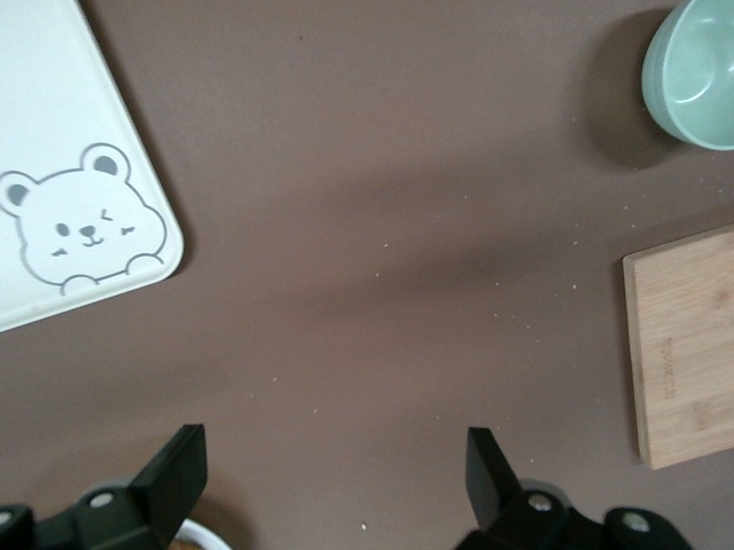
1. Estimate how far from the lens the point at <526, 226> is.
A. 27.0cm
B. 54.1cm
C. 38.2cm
C
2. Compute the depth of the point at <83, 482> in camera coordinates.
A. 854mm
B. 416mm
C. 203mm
B
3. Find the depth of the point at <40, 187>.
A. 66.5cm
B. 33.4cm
B
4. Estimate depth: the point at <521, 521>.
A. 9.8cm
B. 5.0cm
A
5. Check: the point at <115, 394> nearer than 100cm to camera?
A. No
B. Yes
B
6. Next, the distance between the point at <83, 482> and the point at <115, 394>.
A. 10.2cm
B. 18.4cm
A
